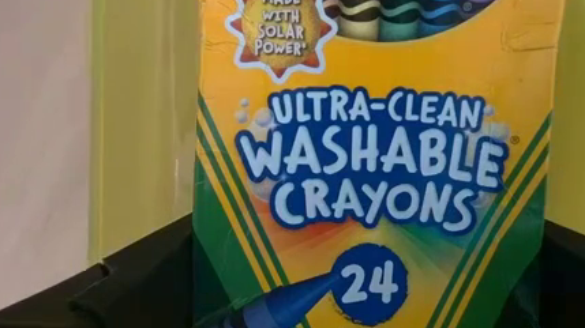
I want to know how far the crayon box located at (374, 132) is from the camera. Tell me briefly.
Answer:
Estimated at 3.2 in.
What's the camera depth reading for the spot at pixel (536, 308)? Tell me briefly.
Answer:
That's 3.2 in.
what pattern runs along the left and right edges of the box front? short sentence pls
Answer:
Diagonal green and yellow stripes run along both edges.
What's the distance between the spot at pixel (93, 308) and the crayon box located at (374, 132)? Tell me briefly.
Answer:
About 2.1 in apart.
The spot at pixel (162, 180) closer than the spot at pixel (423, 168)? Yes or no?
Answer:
no
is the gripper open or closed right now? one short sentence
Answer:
The gripper is open, with its dark jaws apart on either side of the box.
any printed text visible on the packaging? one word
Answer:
Yes
